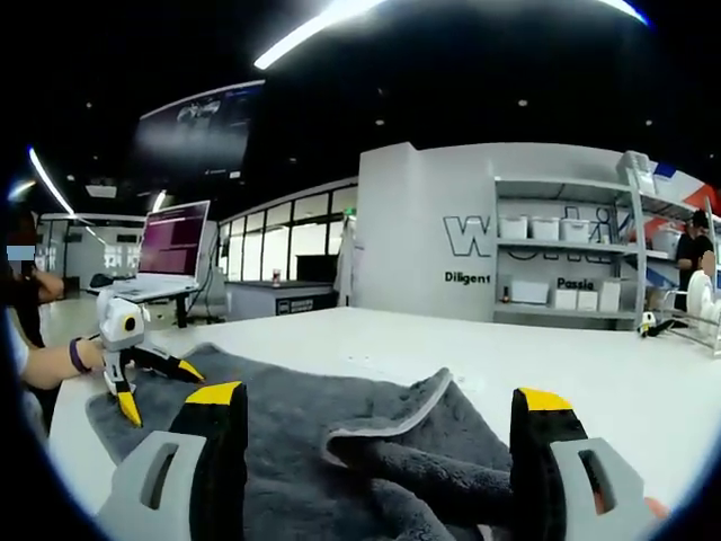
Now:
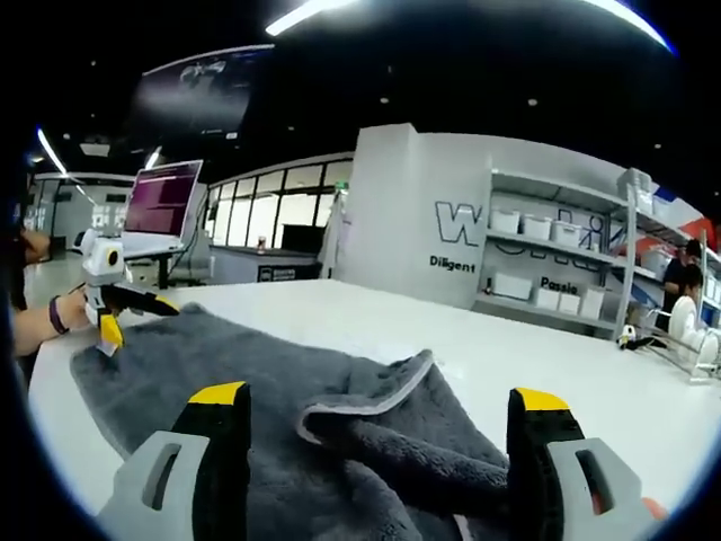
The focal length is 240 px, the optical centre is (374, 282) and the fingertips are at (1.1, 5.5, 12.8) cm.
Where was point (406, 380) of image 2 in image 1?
[424, 400]
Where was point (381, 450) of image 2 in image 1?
[402, 468]
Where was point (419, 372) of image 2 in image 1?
[438, 391]
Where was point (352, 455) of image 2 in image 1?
[377, 474]
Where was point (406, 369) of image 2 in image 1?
[424, 389]
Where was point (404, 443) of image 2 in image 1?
[425, 459]
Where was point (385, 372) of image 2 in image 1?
[407, 394]
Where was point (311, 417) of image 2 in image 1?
[334, 442]
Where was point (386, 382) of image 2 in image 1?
[406, 404]
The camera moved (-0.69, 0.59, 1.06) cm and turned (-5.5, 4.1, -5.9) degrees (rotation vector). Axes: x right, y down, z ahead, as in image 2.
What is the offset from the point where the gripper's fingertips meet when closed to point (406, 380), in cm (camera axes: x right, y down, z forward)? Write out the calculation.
Same point in image 1: (424, 400)
Lens distortion: too large to triangulate
Depth ~ 21.1 cm
Right of the camera ~ 3.0 cm
Down from the camera ~ 9.3 cm
From the fingertips = (right, down, depth) - fingertips = (3.0, 9.3, 21.1) - (1.1, 5.5, 12.8) = (1.9, 3.8, 8.3) cm
Is that point where the fingertips would close? no
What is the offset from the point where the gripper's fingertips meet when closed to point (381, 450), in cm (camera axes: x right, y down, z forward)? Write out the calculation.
Same point in image 1: (402, 468)
Lens distortion: too large to triangulate
Depth ~ 13.6 cm
Right of the camera ~ 0.5 cm
Down from the camera ~ 11.6 cm
From the fingertips = (right, down, depth) - fingertips = (0.5, 11.6, 13.6) - (1.1, 5.5, 12.8) = (-0.6, 6.1, 0.8) cm
Is that point where the fingertips would close? no
